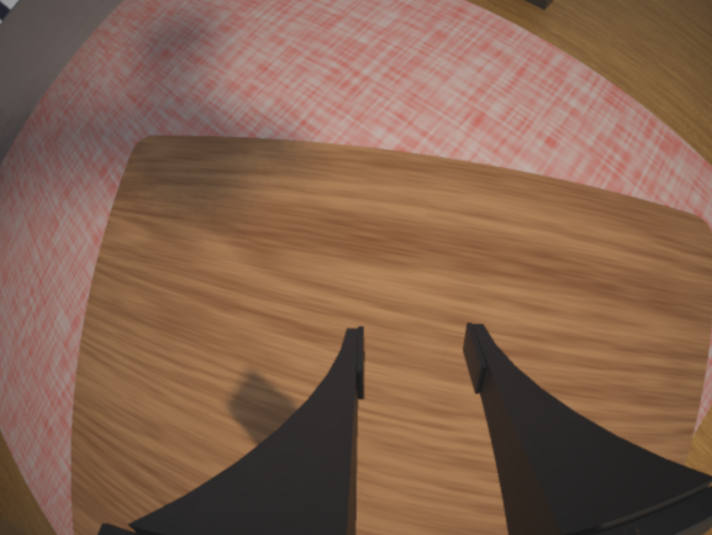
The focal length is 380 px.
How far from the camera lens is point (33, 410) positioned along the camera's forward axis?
0.833 ft

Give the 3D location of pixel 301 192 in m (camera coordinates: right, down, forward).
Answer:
(-0.034, -0.046, 0.229)

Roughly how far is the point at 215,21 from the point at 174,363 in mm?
297

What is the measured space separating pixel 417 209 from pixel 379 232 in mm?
26

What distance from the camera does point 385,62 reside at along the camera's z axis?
0.235 metres

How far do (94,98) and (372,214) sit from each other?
33.4 centimetres

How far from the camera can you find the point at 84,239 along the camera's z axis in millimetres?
267

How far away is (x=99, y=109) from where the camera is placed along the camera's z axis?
29.8 centimetres

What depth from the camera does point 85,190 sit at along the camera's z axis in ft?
0.913

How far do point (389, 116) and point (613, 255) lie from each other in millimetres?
161

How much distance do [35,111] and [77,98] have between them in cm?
11.1

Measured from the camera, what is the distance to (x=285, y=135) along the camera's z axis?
240 millimetres

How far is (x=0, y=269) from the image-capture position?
0.300 meters

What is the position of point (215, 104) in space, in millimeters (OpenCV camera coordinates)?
(-109, -125, 260)

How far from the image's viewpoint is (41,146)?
31.7 centimetres

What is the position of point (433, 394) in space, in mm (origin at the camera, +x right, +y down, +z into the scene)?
(41, 68, 191)

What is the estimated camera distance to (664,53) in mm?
1015

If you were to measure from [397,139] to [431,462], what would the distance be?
0.622 ft
